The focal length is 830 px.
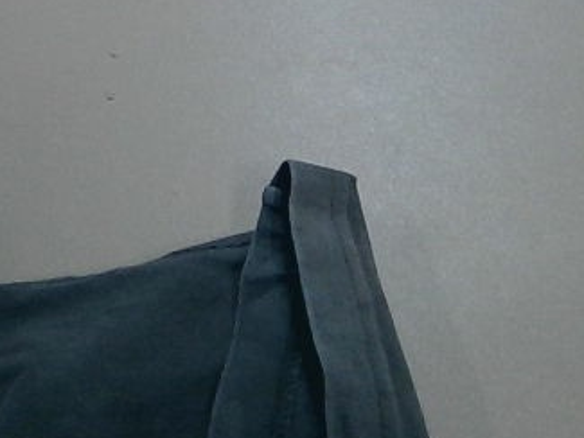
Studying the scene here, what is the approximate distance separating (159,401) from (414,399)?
0.243 feet

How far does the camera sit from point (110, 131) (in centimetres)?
30.5

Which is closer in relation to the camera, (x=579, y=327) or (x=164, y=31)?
(x=579, y=327)

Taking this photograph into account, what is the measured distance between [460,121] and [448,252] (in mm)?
53

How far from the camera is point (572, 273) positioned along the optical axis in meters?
0.278

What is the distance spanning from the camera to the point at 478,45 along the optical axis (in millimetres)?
322

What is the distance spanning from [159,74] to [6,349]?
121mm

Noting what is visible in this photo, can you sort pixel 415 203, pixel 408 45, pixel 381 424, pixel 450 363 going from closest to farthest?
pixel 381 424 → pixel 450 363 → pixel 415 203 → pixel 408 45

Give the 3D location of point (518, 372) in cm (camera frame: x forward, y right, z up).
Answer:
(26.3, 6.8, -4.6)

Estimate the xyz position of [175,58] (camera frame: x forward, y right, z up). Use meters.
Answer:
(0.321, -0.046, 0.063)

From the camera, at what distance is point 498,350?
0.873 ft

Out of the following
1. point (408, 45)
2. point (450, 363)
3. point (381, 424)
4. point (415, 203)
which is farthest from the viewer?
point (408, 45)

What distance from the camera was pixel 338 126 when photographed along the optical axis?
30.6 cm

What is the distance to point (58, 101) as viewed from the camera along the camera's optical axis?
1.021ft

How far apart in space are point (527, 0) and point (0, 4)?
21.5 cm

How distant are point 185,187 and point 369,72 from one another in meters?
0.084

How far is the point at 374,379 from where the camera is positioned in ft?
0.782

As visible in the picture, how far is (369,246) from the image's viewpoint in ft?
0.899

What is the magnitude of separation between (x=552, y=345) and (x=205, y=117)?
0.141 m

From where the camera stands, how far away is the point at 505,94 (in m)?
0.312

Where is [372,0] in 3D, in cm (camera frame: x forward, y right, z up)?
(33.4, 3.3, 8.8)

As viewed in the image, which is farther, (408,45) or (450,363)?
(408,45)

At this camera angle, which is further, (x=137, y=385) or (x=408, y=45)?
(x=408, y=45)
